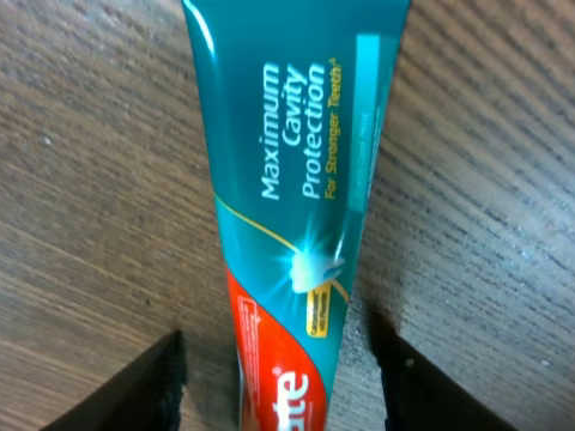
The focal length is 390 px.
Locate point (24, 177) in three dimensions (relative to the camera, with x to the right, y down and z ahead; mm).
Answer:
(-54, -8, 79)

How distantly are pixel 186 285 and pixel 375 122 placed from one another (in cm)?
5.7

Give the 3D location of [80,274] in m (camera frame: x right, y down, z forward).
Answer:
(-0.048, 0.014, 0.090)

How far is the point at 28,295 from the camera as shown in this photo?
0.093m

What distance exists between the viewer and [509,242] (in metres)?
0.084

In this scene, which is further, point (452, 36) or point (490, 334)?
point (490, 334)

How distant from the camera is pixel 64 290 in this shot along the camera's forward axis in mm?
92

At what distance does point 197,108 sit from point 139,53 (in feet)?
0.044

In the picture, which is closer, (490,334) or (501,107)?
(501,107)

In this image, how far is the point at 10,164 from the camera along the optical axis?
0.078 metres

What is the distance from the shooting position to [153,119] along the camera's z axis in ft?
0.240

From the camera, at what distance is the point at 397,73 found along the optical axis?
6.9 cm

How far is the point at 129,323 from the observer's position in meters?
0.097

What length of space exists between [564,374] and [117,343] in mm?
118

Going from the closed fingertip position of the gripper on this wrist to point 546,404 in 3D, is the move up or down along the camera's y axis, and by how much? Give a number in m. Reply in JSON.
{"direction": "down", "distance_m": 0.019}

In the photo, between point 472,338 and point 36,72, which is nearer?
point 36,72

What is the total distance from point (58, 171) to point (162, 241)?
25 millimetres

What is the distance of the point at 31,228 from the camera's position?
8.5 cm

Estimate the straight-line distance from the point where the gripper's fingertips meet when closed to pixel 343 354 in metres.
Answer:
0.017

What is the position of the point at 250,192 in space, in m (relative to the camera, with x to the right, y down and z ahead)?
(-0.006, -0.004, 0.063)

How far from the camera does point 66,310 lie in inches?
3.76

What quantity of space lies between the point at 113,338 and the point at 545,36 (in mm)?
113

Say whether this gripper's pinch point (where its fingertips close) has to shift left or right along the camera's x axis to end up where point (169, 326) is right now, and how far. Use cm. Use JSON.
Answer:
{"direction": "left", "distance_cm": 2.8}

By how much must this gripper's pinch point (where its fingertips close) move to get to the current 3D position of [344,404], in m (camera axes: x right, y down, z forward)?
(0.017, 0.019, 0.014)
